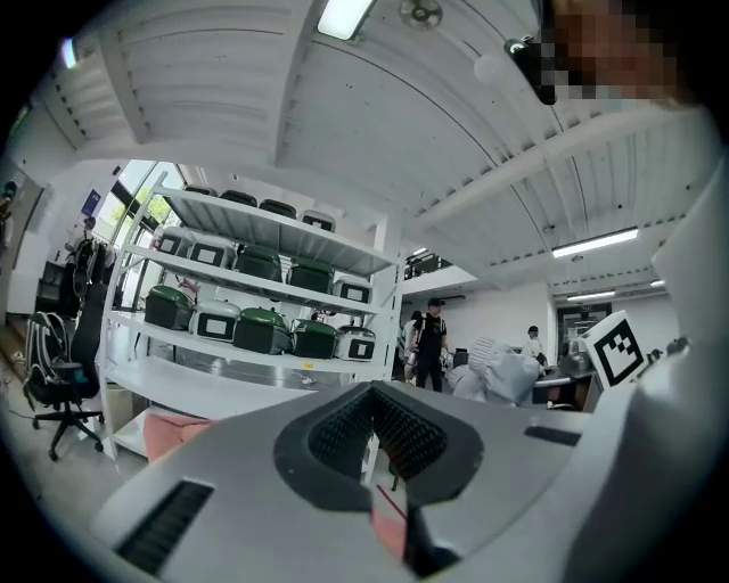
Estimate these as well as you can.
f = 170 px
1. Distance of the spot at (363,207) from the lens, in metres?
1.875 metres
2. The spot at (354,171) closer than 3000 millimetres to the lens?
yes
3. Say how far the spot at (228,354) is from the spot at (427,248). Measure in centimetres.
249.8 centimetres
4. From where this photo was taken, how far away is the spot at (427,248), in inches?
93.4 inches
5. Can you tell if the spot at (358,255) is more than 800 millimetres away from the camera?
yes
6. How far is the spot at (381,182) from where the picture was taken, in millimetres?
1759 millimetres
